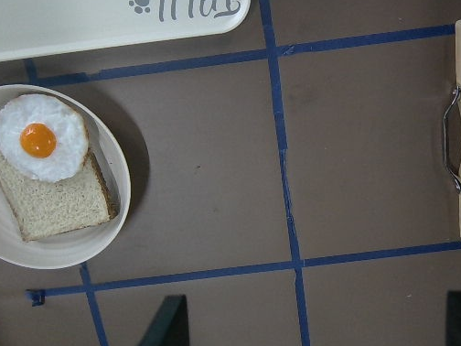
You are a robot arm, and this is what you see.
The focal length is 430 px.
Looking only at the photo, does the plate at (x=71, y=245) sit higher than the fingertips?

Yes.

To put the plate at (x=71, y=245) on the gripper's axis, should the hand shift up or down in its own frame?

It's down in the gripper's frame.

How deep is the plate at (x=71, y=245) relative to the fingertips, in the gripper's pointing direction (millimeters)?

Roughly 298 mm.

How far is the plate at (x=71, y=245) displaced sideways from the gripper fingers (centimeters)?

My estimate is 24.4 cm left.

